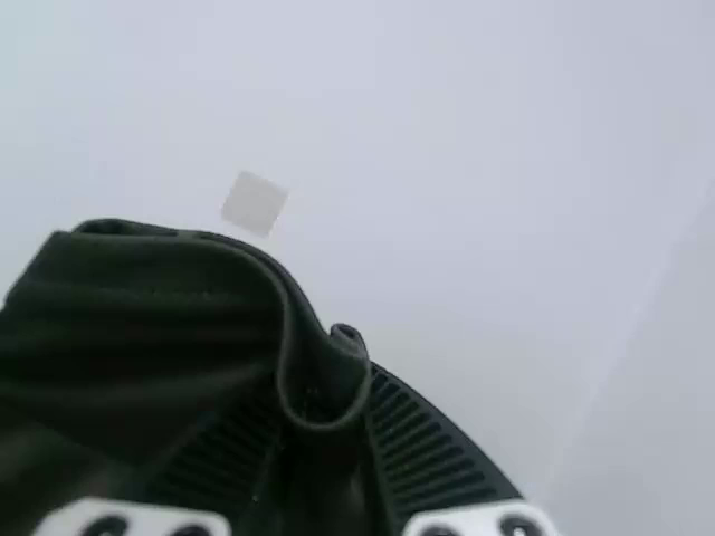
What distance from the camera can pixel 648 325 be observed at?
606 millimetres

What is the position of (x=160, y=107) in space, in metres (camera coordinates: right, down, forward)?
(-0.223, -0.172, 0.540)

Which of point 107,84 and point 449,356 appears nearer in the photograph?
point 107,84

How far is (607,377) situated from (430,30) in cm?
47.4

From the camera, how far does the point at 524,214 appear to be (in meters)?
0.599

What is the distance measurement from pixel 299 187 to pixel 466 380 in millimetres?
312

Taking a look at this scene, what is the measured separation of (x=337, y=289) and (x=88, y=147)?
1.005ft

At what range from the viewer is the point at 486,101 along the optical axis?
582mm

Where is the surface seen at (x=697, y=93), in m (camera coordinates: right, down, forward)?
(0.383, -0.204, 0.587)

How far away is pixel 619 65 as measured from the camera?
0.581m

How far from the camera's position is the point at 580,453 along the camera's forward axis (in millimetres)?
640

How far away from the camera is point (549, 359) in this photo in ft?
2.077

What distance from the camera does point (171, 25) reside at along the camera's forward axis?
524mm

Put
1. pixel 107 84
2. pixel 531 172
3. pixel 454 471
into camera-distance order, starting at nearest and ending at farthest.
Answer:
pixel 454 471
pixel 107 84
pixel 531 172

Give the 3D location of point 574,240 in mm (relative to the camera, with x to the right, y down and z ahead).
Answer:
(249, -34, 609)

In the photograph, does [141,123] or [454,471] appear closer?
[454,471]

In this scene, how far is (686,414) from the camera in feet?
1.764

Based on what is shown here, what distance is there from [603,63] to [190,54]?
460mm

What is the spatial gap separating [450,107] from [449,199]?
105mm

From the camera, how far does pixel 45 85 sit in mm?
511

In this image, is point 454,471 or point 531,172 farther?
point 531,172

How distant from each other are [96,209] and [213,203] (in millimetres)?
121

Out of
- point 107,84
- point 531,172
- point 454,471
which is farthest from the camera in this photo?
point 531,172
